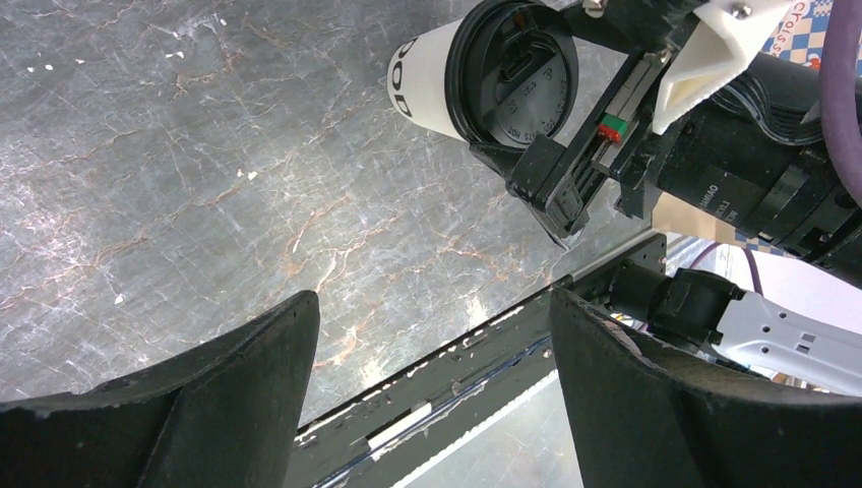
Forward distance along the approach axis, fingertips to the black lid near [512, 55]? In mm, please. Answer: roughly 146 mm
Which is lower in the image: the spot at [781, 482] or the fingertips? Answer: the spot at [781, 482]
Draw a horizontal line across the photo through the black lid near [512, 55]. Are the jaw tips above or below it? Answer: below
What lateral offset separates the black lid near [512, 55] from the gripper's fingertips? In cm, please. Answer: right by 4.3 cm
